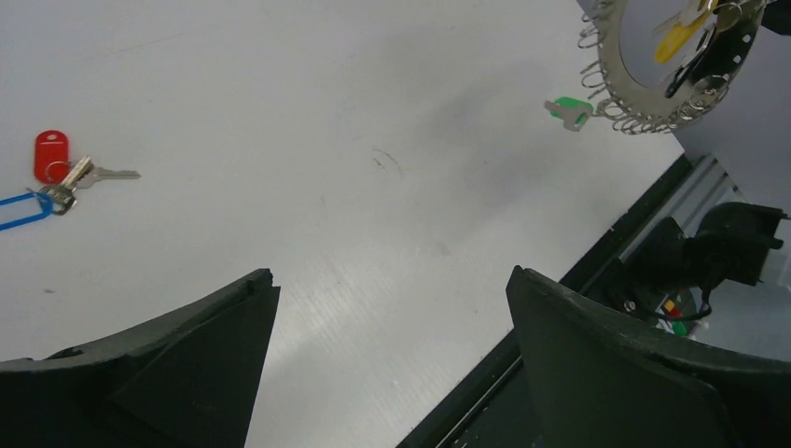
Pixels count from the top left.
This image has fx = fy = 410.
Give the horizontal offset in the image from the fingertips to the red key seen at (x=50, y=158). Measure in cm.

left by 28.2

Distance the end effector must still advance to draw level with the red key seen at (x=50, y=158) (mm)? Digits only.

167

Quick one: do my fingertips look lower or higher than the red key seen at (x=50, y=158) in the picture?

lower

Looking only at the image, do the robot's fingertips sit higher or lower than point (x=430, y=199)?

lower

